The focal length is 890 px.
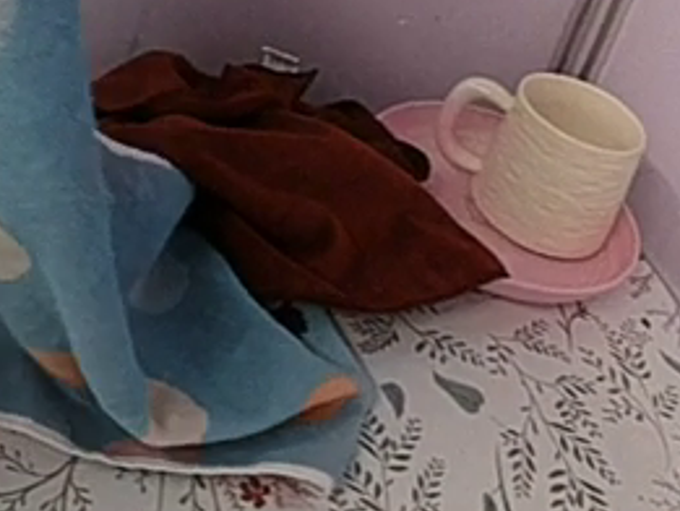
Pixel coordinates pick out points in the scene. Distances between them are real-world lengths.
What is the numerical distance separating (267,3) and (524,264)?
0.810 ft

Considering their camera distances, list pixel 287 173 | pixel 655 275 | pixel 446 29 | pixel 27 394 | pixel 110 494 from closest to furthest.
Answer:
pixel 27 394 → pixel 110 494 → pixel 287 173 → pixel 655 275 → pixel 446 29

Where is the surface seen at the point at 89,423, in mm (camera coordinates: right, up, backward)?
(-102, -71, -354)

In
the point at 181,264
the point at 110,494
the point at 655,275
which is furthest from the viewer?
the point at 655,275

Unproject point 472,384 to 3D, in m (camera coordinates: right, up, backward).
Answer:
(0.071, -0.068, -0.468)

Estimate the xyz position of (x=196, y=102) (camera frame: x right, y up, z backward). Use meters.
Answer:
(-0.081, 0.086, -0.494)

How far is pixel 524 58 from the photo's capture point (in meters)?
0.700

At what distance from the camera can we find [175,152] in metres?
0.454

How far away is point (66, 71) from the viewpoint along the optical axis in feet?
0.697

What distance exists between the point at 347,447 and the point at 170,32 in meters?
0.323

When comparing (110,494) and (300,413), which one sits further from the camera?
(300,413)

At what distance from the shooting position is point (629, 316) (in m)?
0.558

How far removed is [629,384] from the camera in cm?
50.6

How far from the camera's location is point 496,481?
0.422 metres

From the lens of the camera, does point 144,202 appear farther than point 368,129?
No

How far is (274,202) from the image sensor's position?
0.453 meters

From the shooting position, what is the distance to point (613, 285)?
1.722ft

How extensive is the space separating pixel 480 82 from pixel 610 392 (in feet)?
0.695

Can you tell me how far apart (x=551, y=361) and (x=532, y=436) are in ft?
0.209

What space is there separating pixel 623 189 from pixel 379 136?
0.161 meters

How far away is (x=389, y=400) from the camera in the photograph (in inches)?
17.45

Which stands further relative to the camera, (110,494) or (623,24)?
(623,24)

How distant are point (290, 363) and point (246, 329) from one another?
0.026m
